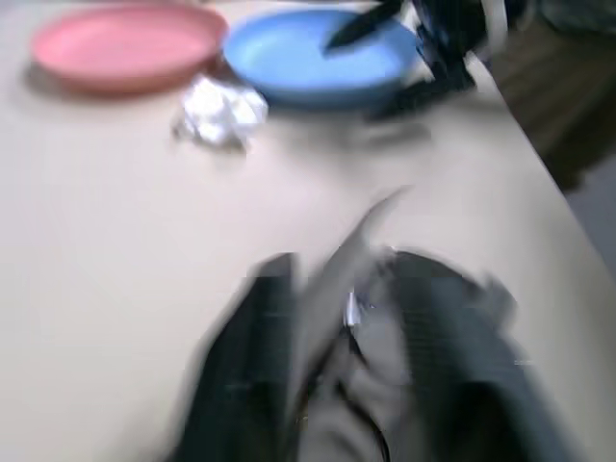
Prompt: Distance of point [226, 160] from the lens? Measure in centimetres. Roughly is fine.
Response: I'd estimate 29 centimetres.

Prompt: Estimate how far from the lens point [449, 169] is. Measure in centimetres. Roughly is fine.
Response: Depth: 27 centimetres.

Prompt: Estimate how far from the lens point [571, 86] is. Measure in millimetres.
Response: 803 millimetres from the camera.

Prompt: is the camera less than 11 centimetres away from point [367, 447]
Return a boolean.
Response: false

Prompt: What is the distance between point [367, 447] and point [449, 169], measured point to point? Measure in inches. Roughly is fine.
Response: I get 8 inches.

